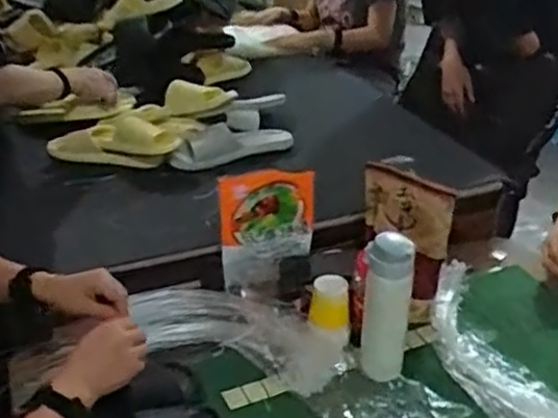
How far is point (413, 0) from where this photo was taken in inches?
87.69

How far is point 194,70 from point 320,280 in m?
0.896

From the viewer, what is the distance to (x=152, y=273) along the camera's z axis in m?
1.149

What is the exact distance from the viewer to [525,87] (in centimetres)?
177.5

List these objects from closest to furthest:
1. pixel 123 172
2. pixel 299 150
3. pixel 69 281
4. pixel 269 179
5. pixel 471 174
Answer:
1. pixel 69 281
2. pixel 269 179
3. pixel 123 172
4. pixel 299 150
5. pixel 471 174

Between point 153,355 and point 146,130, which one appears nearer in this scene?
point 153,355

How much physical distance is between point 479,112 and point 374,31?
413 millimetres

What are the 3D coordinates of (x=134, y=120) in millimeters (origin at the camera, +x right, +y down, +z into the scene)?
(-282, -174, 1364)

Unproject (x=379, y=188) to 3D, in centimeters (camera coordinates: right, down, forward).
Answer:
(16.3, -3.3, 112.5)

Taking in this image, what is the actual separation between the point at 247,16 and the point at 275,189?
0.890m

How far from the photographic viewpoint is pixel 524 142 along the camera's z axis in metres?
1.887

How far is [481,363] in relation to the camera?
3.266ft

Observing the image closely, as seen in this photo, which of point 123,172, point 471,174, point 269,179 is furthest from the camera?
point 471,174

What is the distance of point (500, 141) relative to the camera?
1860mm

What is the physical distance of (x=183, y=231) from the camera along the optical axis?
1165mm

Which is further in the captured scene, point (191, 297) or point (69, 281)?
point (191, 297)

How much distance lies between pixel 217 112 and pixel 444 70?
0.666 m

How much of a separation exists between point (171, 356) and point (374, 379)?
0.980 feet

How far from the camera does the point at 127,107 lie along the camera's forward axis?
1.444 m

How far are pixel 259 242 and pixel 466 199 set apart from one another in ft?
1.311

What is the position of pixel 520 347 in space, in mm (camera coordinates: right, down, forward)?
(368, 212, 1054)

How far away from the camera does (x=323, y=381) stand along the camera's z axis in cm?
98.5

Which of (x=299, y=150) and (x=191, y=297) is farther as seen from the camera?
(x=299, y=150)
